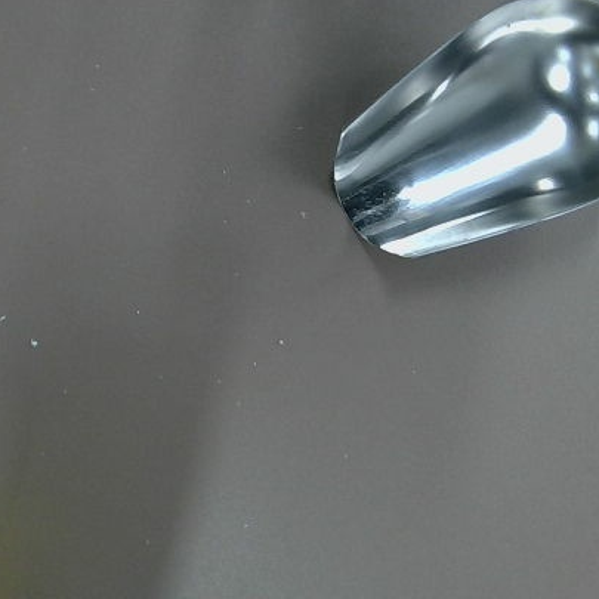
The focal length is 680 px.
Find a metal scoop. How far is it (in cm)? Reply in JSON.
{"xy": [506, 161], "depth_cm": 32.2}
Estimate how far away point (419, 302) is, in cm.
33.2
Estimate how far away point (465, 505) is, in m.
0.32
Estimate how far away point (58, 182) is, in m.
0.34
